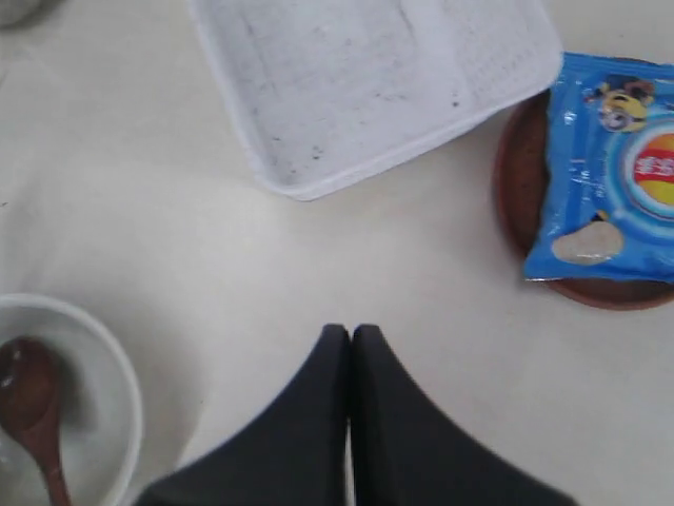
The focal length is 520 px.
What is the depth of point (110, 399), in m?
0.298
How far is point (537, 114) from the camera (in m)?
0.310
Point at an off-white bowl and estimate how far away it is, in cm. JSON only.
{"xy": [101, 424], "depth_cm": 29.6}
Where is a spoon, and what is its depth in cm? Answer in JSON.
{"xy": [28, 374], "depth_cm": 27.5}
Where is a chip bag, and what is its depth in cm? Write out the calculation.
Position in the image: (607, 218)
Opposite edges: (599, 277), (602, 57)
Size in pixels = √((602 − 599)² + (277 − 57)²) = 220 px
Real size ≈ 12.1 cm
Depth = focal length × real size / size in pixels = 520 × 12.1 / 220 = 28.6 cm
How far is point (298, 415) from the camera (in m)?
0.077
